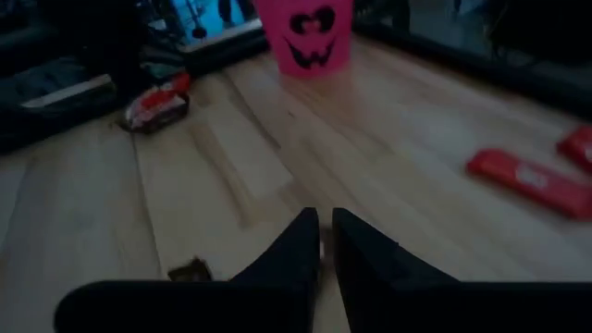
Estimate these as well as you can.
**Question:** To hold on to the red candy bar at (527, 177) for as long as possible while panning, which way should the camera go, left or right?
**Answer:** right

**Question:** Holding the gripper still, which way must the red candy bar be shifted, left or right as the camera sees it, to end up at the gripper?
**Answer:** left

